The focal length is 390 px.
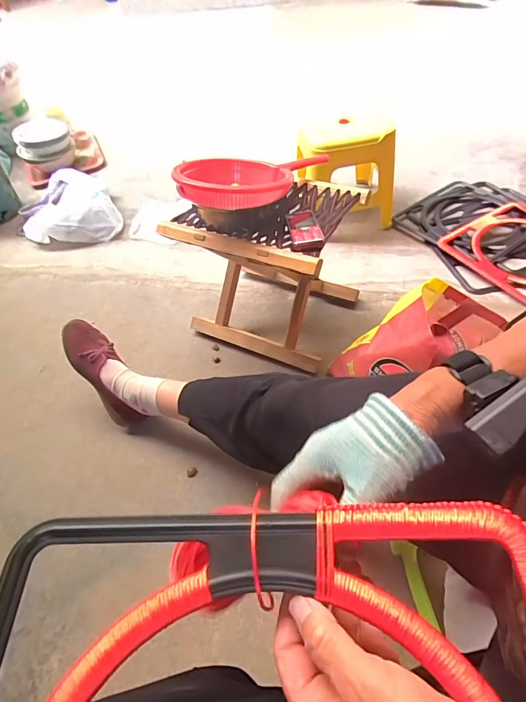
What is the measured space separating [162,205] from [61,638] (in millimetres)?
1120

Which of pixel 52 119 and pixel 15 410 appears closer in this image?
pixel 15 410

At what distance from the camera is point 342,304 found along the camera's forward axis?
3.270 ft

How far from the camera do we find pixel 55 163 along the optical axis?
1596 mm

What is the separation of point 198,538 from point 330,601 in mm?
88

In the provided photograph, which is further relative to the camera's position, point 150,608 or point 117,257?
point 117,257

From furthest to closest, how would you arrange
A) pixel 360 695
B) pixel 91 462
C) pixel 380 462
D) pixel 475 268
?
pixel 475 268, pixel 91 462, pixel 380 462, pixel 360 695

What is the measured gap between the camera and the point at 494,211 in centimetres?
112.7

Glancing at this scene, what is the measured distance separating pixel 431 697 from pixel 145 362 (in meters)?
0.885

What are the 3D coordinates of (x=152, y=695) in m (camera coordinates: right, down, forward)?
(-0.071, 0.224, 0.251)

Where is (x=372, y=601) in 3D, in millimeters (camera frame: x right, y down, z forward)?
(65, 148, 229)

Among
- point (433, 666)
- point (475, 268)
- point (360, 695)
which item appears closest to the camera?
point (360, 695)

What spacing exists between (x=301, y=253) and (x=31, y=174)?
148.8cm

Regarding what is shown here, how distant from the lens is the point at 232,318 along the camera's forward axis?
1.001 meters

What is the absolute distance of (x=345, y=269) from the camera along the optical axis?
1.094 m

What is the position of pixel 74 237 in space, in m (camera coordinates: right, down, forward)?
(-0.623, -0.372, 1.275)

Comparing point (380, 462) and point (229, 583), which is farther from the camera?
point (380, 462)

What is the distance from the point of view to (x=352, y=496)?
0.266 meters

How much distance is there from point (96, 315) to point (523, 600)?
107.2cm

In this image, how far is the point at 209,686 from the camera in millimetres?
266

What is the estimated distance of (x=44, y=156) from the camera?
5.064ft

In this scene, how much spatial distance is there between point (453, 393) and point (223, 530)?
19.3 centimetres

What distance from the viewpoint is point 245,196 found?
2.101 feet
